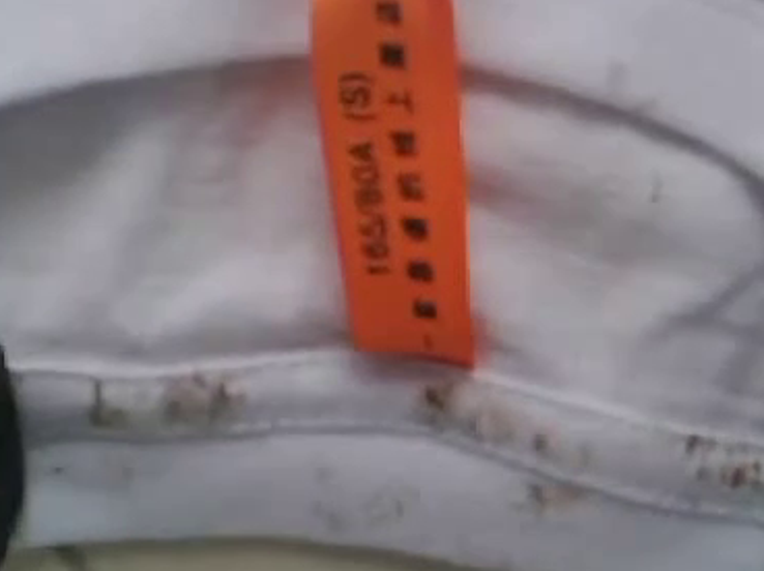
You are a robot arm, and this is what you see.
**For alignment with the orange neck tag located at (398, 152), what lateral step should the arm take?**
0.2 centimeters to the left

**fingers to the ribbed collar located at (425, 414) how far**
About 0.4 centimeters

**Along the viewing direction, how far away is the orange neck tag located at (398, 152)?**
About 11.0 centimeters

